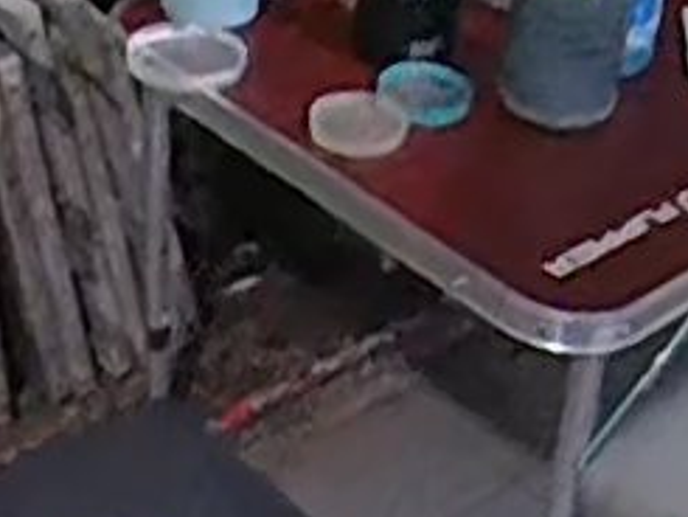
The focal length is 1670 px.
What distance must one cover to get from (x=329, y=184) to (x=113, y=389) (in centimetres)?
52.2

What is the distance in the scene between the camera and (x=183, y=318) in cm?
169.3

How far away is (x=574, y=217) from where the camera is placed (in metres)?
1.309

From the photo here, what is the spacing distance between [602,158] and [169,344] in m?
0.570

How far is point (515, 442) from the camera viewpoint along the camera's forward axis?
1.883m

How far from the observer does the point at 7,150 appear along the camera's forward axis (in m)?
1.575

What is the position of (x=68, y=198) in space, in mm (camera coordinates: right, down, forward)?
(-266, -59, 1622)

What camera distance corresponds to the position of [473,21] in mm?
1281

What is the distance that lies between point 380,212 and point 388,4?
0.170 metres

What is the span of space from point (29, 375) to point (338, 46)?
0.558 metres

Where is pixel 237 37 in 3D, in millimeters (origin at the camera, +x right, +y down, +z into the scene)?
(-87, -180, 1360)

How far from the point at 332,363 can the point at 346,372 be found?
0.020 meters

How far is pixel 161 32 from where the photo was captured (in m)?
1.343

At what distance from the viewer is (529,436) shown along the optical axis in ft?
6.403

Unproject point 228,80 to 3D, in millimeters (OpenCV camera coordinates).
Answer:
(-92, -143, 1333)

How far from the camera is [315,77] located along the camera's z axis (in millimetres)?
1313

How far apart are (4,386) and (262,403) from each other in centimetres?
37.7

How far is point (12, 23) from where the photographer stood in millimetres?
1532
